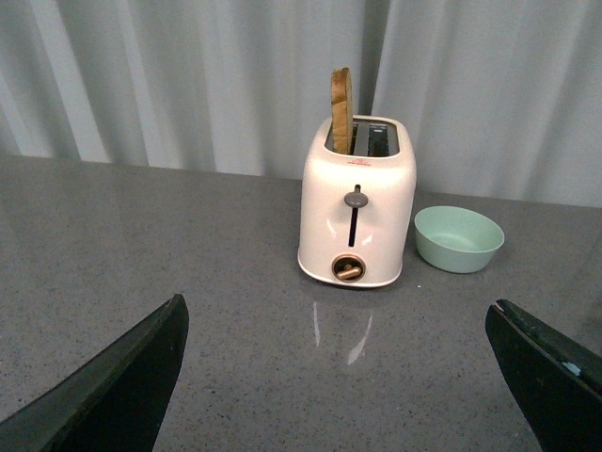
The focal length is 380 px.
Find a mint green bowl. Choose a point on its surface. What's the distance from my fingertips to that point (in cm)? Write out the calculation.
Where the fingertips would meet: at (333, 310), depth ≈ 10.2 cm
Mint green bowl: at (458, 240), depth ≈ 56.9 cm
Ahead = object depth - fingertip depth = 56.9 - 10.2 = 46.7 cm
Right of the fingertips ≈ 23.1 cm
Down from the fingertips ≈ -0.8 cm
Total distance = sqrt(ahead^2 + right^2 + down^2) = sqrt(46.7^2 + 23.1^2 + (-0.8)^2) = 52.1 cm
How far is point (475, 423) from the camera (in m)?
0.323
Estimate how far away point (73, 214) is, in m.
0.623
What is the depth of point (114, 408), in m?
0.068
